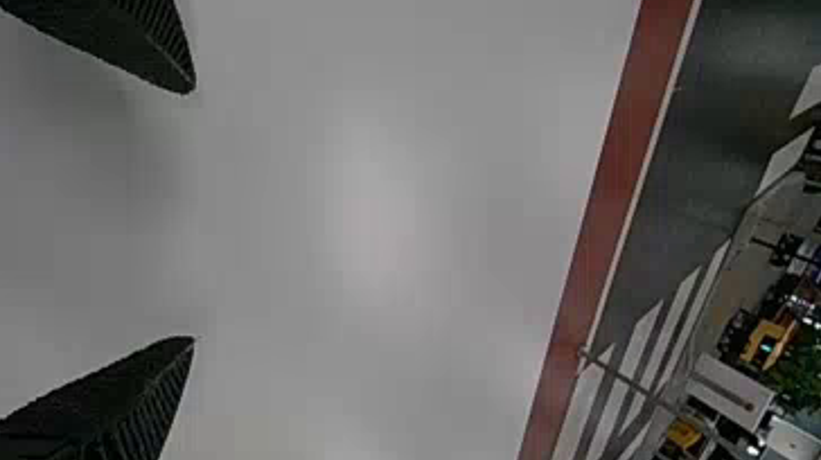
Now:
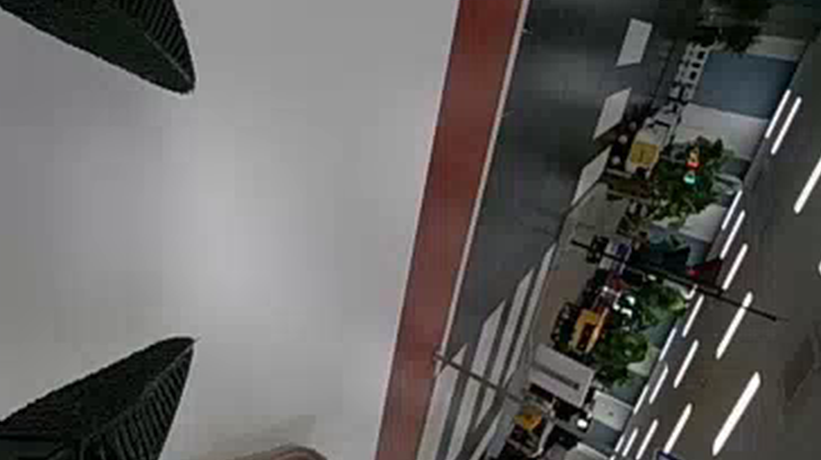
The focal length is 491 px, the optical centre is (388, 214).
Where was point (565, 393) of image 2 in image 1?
[732, 412]
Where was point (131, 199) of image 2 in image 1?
[293, 138]
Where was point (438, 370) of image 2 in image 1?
[581, 368]
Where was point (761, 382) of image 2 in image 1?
out of view
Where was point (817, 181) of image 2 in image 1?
out of view
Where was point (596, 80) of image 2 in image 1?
[801, 45]
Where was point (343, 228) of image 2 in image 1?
[512, 193]
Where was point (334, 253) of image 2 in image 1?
[500, 221]
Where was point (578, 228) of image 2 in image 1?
[761, 224]
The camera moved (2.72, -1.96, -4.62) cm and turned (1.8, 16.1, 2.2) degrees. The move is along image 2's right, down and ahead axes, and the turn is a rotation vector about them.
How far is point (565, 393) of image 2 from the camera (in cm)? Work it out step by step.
In image 1: (732, 412)
Lens distortion: small
Corrected for the turn = (732, 412) rotated by (-1.8, -16.1, -2.2) degrees = (565, 392)
Shift in y = 392 − 393 = -1 px, too small to triangulate
Estimated depth ≈ 690.2 cm
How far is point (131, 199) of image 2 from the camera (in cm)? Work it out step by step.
In image 1: (293, 138)
Lens distortion: small
Corrected for the turn = (293, 138) rotated by (-1.8, -16.1, -2.2) degrees = (135, 154)
Shift in y = 154 − 199 = -45 px
Pixels from centre = 154 − 214 = -60 px
Depth = (focal length × move down − pixels from centre × move ahead) ÷ shift = (491 × (-1.96) − (-60) × (-4.62)) ÷ (-45) = (-962.36 − 277.2) ÷ (-45) = -1239.56 ÷ (-45) = 27.5 cm
